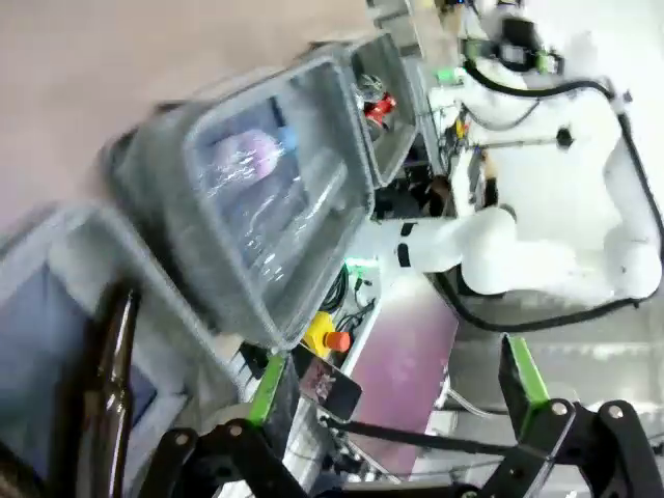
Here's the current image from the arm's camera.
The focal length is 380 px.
[request] Of the point at column 474, row 338 and the point at column 634, row 261, which lies nearer to the camera? Answer in a sentence.
[reply] Between the point at column 634, row 261 and the point at column 474, row 338, the nearer to the camera turns out to be the point at column 634, row 261.
[request] Which is nearer to us in this shot, the point at column 51, row 113 or the point at column 526, row 281? Answer in a sentence.
[reply] In the comparison between the point at column 51, row 113 and the point at column 526, row 281, the closer to the camera is the point at column 51, row 113.
[request] If I'm looking through this camera, how far away is the point at column 132, row 252, in mm? No need to be exact. Answer in a sentence.
[reply] The estimated depth of the point at column 132, row 252 from the camera is 221 millimetres.
[request] The point at column 472, row 93 and the point at column 395, row 264: which one is nearer to the camera? Answer in a sentence.
[reply] Comparing the point at column 472, row 93 with the point at column 395, row 264, the nearer to the camera is the point at column 395, row 264.
[request] Straight-line distance, the point at column 474, row 338 to the point at column 634, row 261, in mm? No need to be exact. Answer in a sentence.
[reply] As the crow flies, the point at column 474, row 338 to the point at column 634, row 261 is 2881 millimetres.
[request] Distance between the point at column 395, row 264 and the point at column 526, row 281 please
[mm] No need to be exact. Answer in a sentence.
[reply] The point at column 526, row 281 lies at a distance from the point at column 395, row 264 of about 290 millimetres.
